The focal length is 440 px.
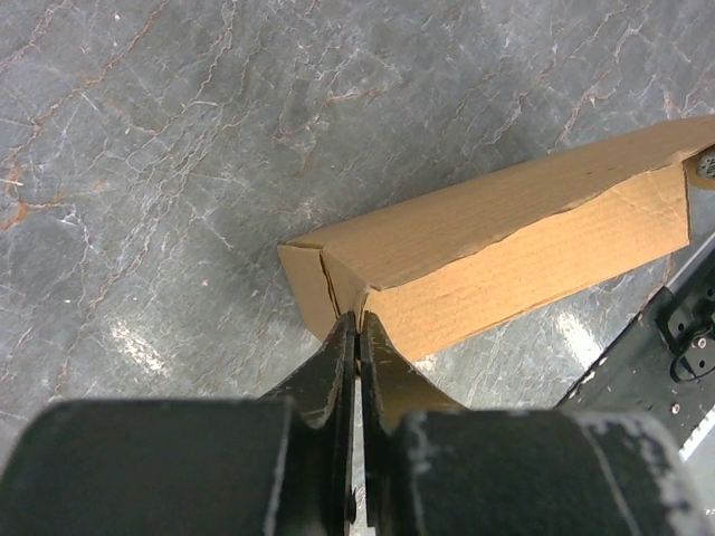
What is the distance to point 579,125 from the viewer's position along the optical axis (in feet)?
0.989

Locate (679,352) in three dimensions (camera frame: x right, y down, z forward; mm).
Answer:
(242, 64, 333)

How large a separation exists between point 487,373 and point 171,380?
0.629ft

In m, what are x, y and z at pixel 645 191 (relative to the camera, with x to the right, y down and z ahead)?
(0.126, -0.035, 0.194)

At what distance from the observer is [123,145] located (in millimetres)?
212

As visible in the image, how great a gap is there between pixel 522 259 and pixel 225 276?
0.148 metres

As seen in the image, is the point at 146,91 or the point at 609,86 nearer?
the point at 146,91

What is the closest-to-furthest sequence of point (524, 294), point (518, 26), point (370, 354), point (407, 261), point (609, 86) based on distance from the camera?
point (370, 354) → point (407, 261) → point (524, 294) → point (518, 26) → point (609, 86)

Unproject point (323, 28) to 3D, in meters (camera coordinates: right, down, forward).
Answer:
(-0.023, -0.133, 0.241)

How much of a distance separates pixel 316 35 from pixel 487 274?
0.166 m

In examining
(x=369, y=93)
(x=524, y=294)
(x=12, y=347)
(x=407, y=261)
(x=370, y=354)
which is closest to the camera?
(x=370, y=354)

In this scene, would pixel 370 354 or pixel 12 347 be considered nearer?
pixel 370 354

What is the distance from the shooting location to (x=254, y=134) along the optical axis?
23.2 cm

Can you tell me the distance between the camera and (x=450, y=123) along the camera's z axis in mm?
269

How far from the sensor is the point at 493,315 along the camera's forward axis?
6.86 inches

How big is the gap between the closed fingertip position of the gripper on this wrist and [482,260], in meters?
0.056

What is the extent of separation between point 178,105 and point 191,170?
33 millimetres

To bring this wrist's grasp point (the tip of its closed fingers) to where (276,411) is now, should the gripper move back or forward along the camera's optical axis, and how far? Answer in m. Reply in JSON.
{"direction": "back", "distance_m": 0.115}

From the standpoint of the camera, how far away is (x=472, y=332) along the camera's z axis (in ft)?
0.564

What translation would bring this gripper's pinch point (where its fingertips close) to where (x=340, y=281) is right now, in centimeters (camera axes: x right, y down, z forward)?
(-0.6, -1.5, 0.4)

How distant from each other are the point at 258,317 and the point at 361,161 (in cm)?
10.5

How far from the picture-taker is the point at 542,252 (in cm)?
17.8

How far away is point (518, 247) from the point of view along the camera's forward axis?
17.3 centimetres

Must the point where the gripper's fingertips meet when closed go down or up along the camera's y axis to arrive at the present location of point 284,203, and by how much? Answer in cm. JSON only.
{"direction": "up", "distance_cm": 5.5}

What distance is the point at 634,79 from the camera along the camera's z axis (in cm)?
31.6

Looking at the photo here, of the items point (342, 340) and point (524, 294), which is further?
point (524, 294)

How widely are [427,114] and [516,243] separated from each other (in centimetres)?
12.5
